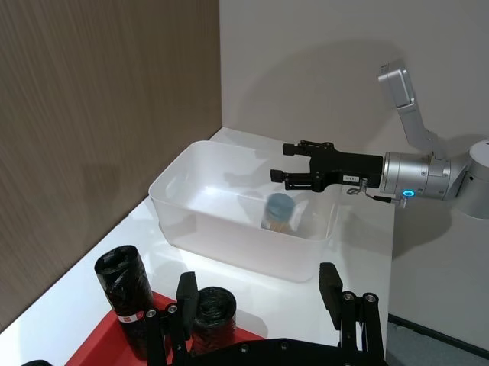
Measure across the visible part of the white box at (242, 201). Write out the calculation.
Real span ≈ 22.0 cm
Endpoints: (227, 262), (256, 150)
Apparent span = sqrt((256 - 227)^2 + (262 - 150)^2) = 116 px
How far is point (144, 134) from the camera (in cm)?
58.8
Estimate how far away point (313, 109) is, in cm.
76.4
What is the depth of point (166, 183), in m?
0.54
